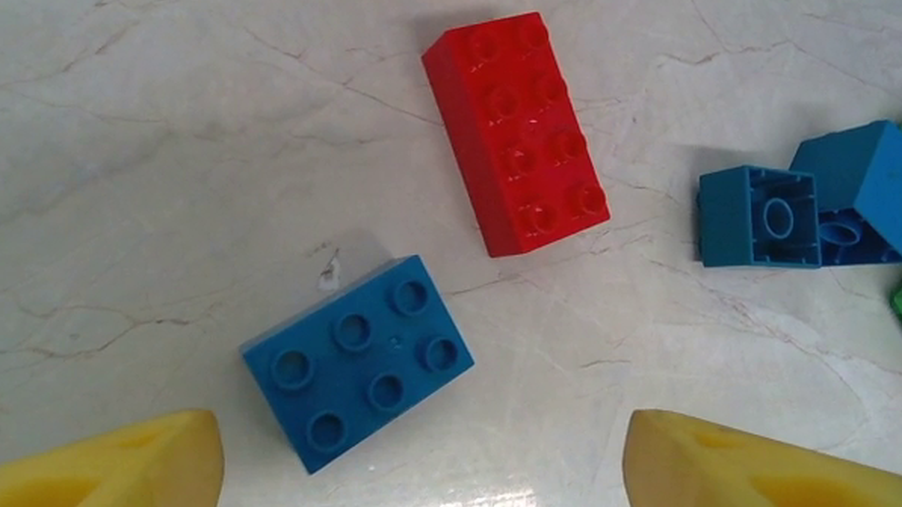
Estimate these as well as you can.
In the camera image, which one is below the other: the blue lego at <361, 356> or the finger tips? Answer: the finger tips
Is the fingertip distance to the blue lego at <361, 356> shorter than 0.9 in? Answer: no
